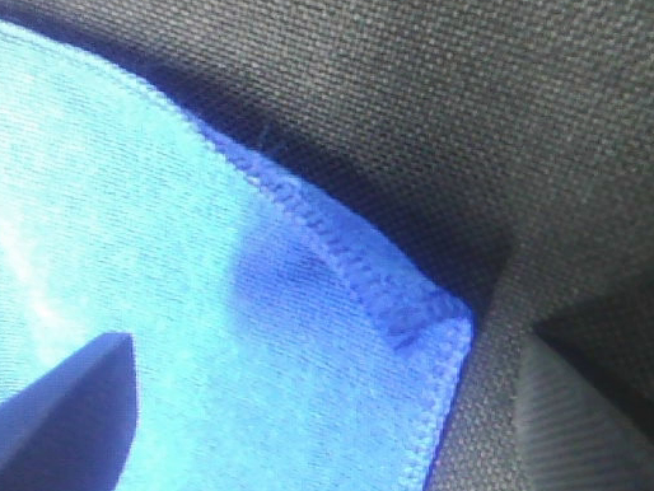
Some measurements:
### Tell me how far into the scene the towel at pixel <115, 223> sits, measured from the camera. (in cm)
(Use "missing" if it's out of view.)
14.0

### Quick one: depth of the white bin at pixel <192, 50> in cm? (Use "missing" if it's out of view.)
missing

